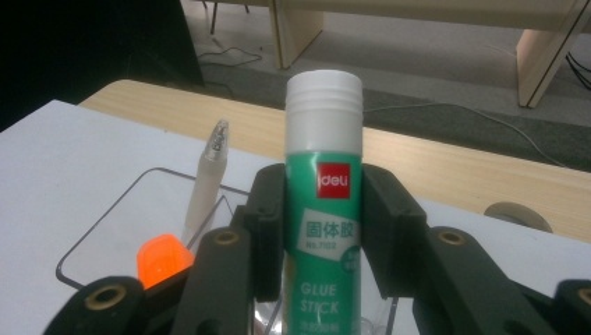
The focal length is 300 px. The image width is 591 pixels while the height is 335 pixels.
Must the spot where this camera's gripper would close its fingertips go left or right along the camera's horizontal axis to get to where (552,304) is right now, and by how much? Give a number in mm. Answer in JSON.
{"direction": "right", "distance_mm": 39}

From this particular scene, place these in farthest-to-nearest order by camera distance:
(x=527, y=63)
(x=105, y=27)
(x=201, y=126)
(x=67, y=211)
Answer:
(x=527, y=63) → (x=105, y=27) → (x=201, y=126) → (x=67, y=211)

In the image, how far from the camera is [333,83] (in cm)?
8.1

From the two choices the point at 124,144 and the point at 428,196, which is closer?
the point at 428,196

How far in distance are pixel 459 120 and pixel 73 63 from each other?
4.958 feet

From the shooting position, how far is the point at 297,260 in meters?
0.08

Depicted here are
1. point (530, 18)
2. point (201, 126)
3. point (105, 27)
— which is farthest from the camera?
point (530, 18)

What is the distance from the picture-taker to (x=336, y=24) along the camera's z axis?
214.6cm

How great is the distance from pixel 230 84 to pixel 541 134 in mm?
1497

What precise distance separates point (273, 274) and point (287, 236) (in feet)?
0.04

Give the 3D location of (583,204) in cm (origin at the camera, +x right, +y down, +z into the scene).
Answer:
(24.6, 3.1, 25.7)

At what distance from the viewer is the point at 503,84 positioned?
1.51 metres

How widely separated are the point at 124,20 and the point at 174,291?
1345 mm

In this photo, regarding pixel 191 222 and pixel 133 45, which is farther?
pixel 133 45

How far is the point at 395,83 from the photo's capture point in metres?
1.59

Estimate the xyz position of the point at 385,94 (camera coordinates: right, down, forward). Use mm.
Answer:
(458, -372, 1535)

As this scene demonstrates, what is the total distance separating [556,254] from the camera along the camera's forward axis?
20.8cm

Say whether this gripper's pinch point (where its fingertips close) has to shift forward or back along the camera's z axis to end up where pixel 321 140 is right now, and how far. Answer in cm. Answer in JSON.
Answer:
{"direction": "back", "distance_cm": 3.4}

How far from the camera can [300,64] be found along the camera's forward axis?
179.2cm

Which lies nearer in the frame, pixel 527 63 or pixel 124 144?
pixel 124 144

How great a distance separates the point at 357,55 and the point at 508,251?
179.2cm

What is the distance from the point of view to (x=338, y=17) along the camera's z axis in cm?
221.7

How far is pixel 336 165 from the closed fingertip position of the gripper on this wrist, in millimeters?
35

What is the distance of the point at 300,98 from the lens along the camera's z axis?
84mm

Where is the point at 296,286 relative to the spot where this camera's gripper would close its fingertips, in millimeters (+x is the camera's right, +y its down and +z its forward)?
(-9, 23, -36)

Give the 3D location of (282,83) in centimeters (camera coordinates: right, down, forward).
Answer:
(-7.1, -46.6, 167.2)
